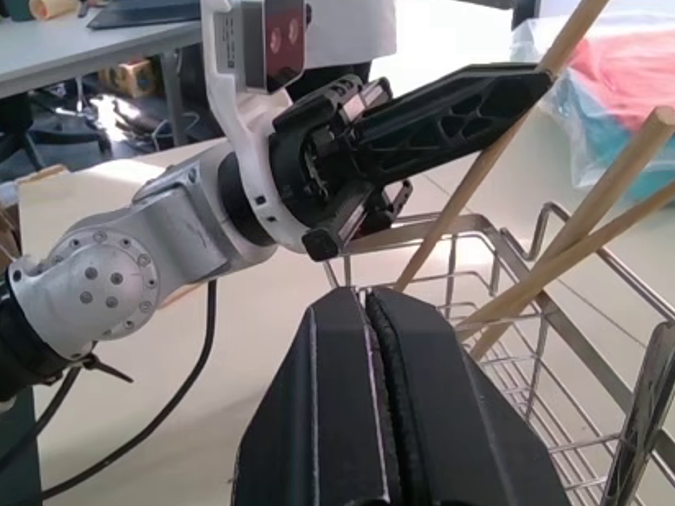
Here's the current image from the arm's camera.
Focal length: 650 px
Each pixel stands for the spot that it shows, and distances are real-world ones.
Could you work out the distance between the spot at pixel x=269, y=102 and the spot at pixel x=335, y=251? Around 7.0 cm
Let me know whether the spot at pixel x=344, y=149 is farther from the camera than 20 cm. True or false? True
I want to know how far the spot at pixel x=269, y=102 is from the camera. Around 26.9 cm
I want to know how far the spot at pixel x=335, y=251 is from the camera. Around 25.3 cm
